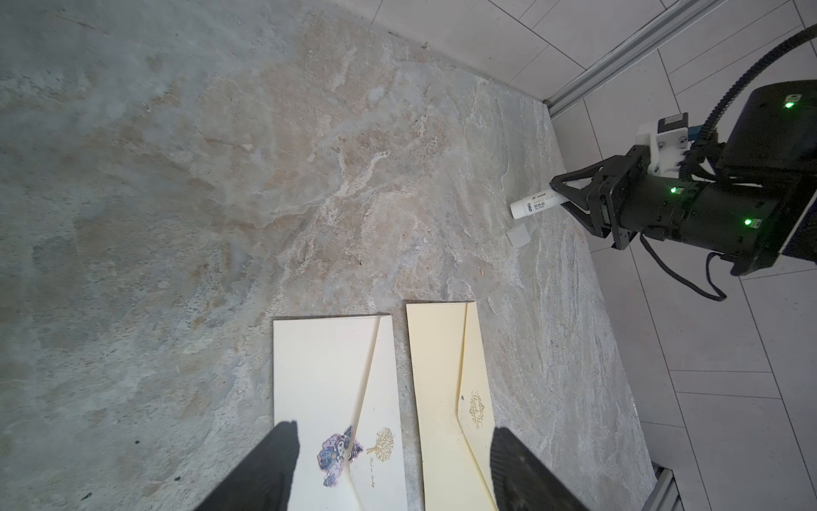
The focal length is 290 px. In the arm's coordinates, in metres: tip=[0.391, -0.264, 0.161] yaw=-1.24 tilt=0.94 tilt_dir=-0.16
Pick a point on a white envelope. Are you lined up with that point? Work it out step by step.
White envelope: pixel (327, 388)
Going straight down, the gripper lands at: (280, 403)
Offset right in the picture ≈ 0.035 m
Offset up in the picture ≈ 0.008 m
Picture right, in the arm's axes = (cos(yaw), sin(yaw)) = (cos(-1.24), sin(-1.24)) = (0.325, -0.946)
Picture up, in the arm's axes = (-sin(yaw), cos(yaw)) = (0.946, 0.325)
Move = offset right × picture right + offset up × picture up = 0.035 × (0.325, -0.946) + 0.008 × (0.946, 0.325) = (0.019, -0.031) m
Goal = tip + move = (0.391, -0.264) + (0.019, -0.031) = (0.410, -0.295) m
Distance to move = √(0.019² + (-0.031)²) = 0.036 m
Lined up (within 0.02 m)? 0.036 ≥ 0.02, so no
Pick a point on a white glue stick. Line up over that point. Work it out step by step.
White glue stick: pixel (532, 203)
Going straight down, the gripper lands at: (280, 403)
Offset right in the picture ≈ 0.316 m
Offset up in the picture ≈ 0.238 m
Picture right, in the arm's axes = (cos(yaw), sin(yaw)) = (cos(-1.24), sin(-1.24)) = (0.325, -0.946)
Picture up, in the arm's axes = (-sin(yaw), cos(yaw)) = (0.946, 0.325)
Move = offset right × picture right + offset up × picture up = 0.316 × (0.325, -0.946) + 0.238 × (0.946, 0.325) = (0.328, -0.222) m
Goal = tip + move = (0.391, -0.264) + (0.328, -0.222) = (0.719, -0.486) m
Distance to move = √(0.328² + (-0.222)²) = 0.396 m
Lined up to begin with (within 0.02 m)? 0.396 ≥ 0.02, so no
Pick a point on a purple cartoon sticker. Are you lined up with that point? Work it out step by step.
Purple cartoon sticker: pixel (338, 449)
Going straight down, the gripper lands at: (280, 403)
Offset right in the picture ≈ 0.049 m
Offset up in the picture ≈ -0.035 m
Picture right, in the arm's axes = (cos(yaw), sin(yaw)) = (cos(-1.24), sin(-1.24)) = (0.325, -0.946)
Picture up, in the arm's axes = (-sin(yaw), cos(yaw)) = (0.946, 0.325)
Move = offset right × picture right + offset up × picture up = 0.049 × (0.325, -0.946) + (-0.035) × (0.946, 0.325) = (-0.017, -0.058) m
Goal = tip + move = (0.391, -0.264) + (-0.017, -0.058) = (0.374, -0.322) m
Distance to move = √((-0.017)² + (-0.058)²) = 0.060 m
Lined up (within 0.02 m)? 0.060 ≥ 0.02, so no
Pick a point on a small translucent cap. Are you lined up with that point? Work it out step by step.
Small translucent cap: pixel (518, 234)
Going straight down, the gripper lands at: (280, 403)
Offset right in the picture ≈ 0.311 m
Offset up in the picture ≈ 0.201 m
Picture right, in the arm's axes = (cos(yaw), sin(yaw)) = (cos(-1.24), sin(-1.24)) = (0.325, -0.946)
Picture up, in the arm's axes = (-sin(yaw), cos(yaw)) = (0.946, 0.325)
Move = offset right × picture right + offset up × picture up = 0.311 × (0.325, -0.946) + 0.201 × (0.946, 0.325) = (0.291, -0.229) m
Goal = tip + move = (0.391, -0.264) + (0.291, -0.229) = (0.682, -0.493) m
Distance to move = √(0.291² + (-0.229)²) = 0.370 m
Lined up (within 0.02 m)? 0.370 ≥ 0.02, so no
